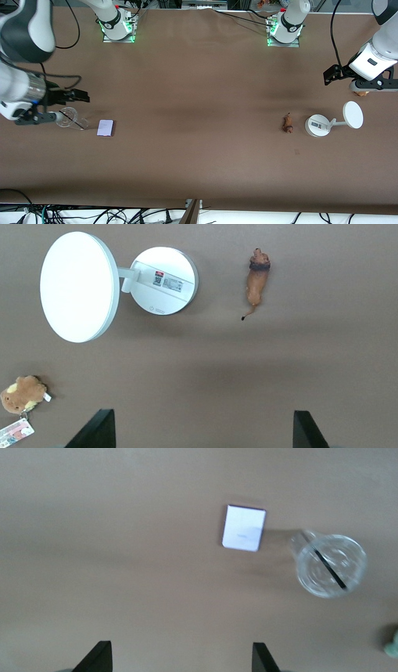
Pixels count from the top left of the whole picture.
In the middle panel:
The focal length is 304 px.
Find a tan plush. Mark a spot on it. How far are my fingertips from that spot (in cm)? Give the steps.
Where the fingertips would meet: at (205, 417), depth: about 16.4 cm
Tan plush: at (23, 394), depth: about 56.6 cm
Forward = object depth - fingertip depth = 56.6 - 16.4 = 40.2 cm
Right of the fingertips: about -36.8 cm
Down from the fingertips: about 11.0 cm
Straight-line distance = sqrt(forward^2 + right^2 + down^2) = sqrt(40.2^2 + (-36.8)^2 + 11.0^2) = 55.6 cm
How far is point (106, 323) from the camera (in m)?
0.302
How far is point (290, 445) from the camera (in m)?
0.575
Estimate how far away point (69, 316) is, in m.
0.317
